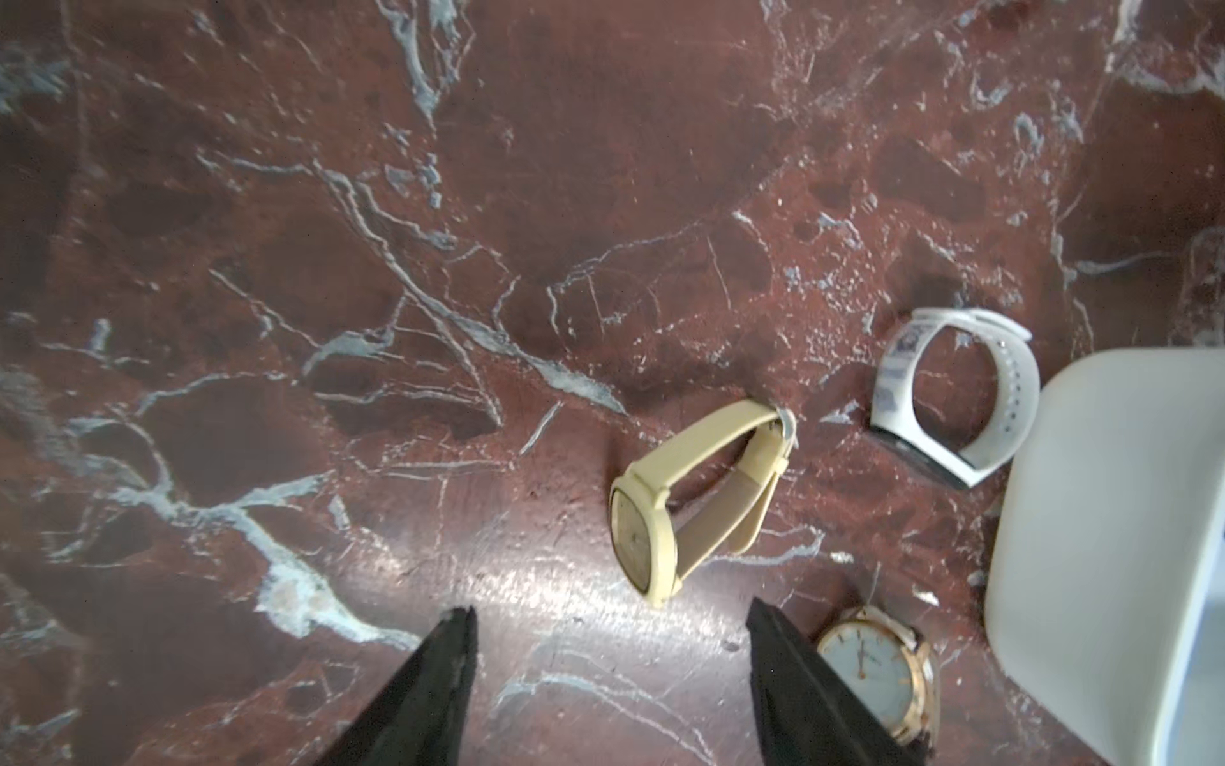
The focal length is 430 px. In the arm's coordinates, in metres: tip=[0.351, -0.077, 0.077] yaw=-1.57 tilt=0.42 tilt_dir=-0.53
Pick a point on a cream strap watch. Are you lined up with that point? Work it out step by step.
Cream strap watch: at (633, 537)
Going straight down, the gripper lands at: (574, 511)
Gap right in the picture ≈ 0.017 m
Gap up in the picture ≈ -0.001 m
Picture right, in the arm's axes = (cos(yaw), sin(yaw)) = (cos(-1.57), sin(-1.57)) = (0.001, -1.000)
Picture up, in the arm's axes = (-sin(yaw), cos(yaw)) = (1.000, 0.001)
Move = gap right · picture right + gap up · picture up = 0.017 · (0.001, -1.000) + (-0.001) · (1.000, 0.001) = (-0.001, -0.017) m
Target = tip + move = (0.351, -0.077) + (-0.001, -0.017) = (0.350, -0.094) m
Distance to move = √((-0.001)² + (-0.017)²) = 0.017 m
Lined up (within 0.02 m)? 0.017 < 0.02, so yes
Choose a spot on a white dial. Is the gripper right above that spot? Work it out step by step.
White dial: at (868, 677)
Going straight down, the gripper lands at: (574, 511)
Gap right in the picture ≈ 0.107 m
Gap up in the picture ≈ -0.060 m
Picture right, in the arm's axes = (cos(yaw), sin(yaw)) = (cos(-1.57), sin(-1.57)) = (0.001, -1.000)
Picture up, in the arm's axes = (-sin(yaw), cos(yaw)) = (1.000, 0.001)
Move = gap right · picture right + gap up · picture up = 0.107 · (0.001, -1.000) + (-0.060) · (1.000, 0.001) = (-0.060, -0.107) m
Target = tip + move = (0.351, -0.077) + (-0.060, -0.107) = (0.291, -0.184) m
Distance to move = √((-0.060)² + (-0.107)²) = 0.123 m
Lined up (within 0.02 m)? 0.123 ≥ 0.02, so no
